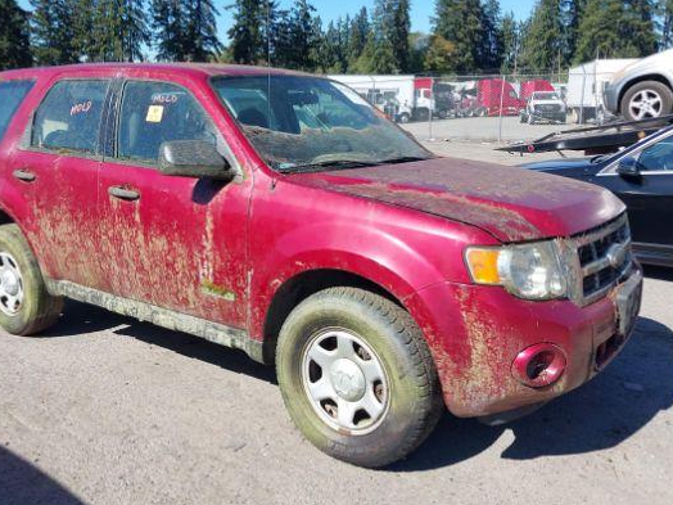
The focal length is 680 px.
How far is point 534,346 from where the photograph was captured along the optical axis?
2.85 meters

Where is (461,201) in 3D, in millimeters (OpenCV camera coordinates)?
(570, -235, 3117)

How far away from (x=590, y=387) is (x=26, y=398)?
11.0 feet

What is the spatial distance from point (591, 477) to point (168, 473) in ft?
6.51

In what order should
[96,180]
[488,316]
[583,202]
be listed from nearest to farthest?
[488,316], [583,202], [96,180]

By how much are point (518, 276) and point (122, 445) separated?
214 centimetres

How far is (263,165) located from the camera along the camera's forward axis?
11.5 feet

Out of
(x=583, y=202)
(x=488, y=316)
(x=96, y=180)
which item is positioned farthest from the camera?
(x=96, y=180)

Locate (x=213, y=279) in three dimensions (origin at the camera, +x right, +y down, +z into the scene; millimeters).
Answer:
(-659, 145, 3639)

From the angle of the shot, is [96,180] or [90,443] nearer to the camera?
[90,443]

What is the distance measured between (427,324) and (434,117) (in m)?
36.3

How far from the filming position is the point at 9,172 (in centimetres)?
466

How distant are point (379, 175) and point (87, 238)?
1935 millimetres

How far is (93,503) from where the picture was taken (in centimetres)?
296

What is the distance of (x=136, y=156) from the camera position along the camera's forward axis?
4008mm

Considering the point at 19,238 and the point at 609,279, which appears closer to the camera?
the point at 609,279

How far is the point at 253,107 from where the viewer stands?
3.91 m

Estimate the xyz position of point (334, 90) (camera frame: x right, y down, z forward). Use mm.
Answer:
(-13, -1087, 4551)

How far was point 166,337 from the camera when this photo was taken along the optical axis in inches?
198

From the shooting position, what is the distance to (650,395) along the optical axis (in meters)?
4.12

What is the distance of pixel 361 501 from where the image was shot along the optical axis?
3007mm

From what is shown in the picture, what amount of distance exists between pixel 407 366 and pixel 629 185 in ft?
14.7

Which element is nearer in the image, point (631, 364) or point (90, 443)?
point (90, 443)
